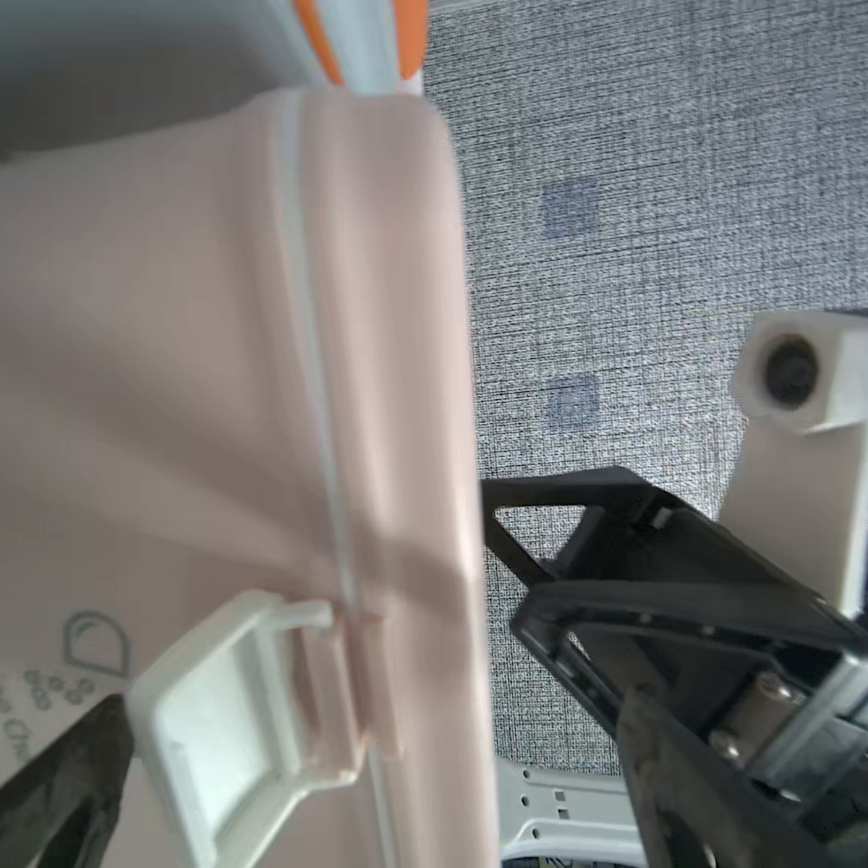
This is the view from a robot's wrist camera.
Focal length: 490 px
Query: Distance between end-effector fingertips and the white latch seen at [231, 749]? In centimeters, please. Answer in a sentence.
Result: The straight-line distance between the gripper tips and the white latch seen at [231, 749] is 2.6cm.
